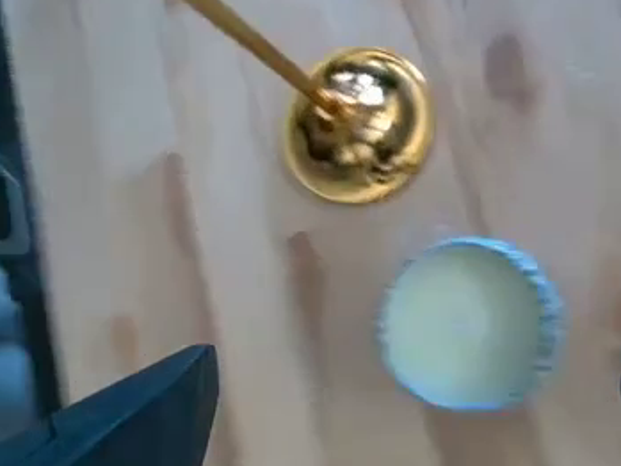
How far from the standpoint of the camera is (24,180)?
331mm

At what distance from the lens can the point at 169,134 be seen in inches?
11.66

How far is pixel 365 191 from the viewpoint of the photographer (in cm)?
24.2

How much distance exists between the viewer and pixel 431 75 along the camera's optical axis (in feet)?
0.80

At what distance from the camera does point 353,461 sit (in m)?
0.24

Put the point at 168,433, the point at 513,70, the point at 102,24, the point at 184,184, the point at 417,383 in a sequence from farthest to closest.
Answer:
the point at 102,24 → the point at 184,184 → the point at 513,70 → the point at 417,383 → the point at 168,433

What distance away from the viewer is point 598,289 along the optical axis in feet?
0.67

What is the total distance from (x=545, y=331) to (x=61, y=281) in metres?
0.25

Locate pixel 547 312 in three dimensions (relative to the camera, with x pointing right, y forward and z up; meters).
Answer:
(0.077, 0.179, -0.026)

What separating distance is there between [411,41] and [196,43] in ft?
0.36

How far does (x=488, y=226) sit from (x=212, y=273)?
0.13 metres

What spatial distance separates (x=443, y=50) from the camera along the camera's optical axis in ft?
0.79

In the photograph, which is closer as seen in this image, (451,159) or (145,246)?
(451,159)

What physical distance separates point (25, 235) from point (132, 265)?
0.06 m

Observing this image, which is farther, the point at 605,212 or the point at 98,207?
the point at 98,207

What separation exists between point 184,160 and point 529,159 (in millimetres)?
162

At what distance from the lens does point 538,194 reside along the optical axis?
0.715ft

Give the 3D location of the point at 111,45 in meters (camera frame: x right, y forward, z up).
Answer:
(-0.102, 0.318, 0.097)

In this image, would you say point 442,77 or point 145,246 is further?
point 145,246

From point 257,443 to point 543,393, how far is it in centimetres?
12.7

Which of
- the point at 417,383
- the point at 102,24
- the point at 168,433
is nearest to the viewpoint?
the point at 168,433

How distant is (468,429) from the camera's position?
219 millimetres

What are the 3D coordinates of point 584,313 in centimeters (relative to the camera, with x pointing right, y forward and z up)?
(10.3, 20.6, -3.0)
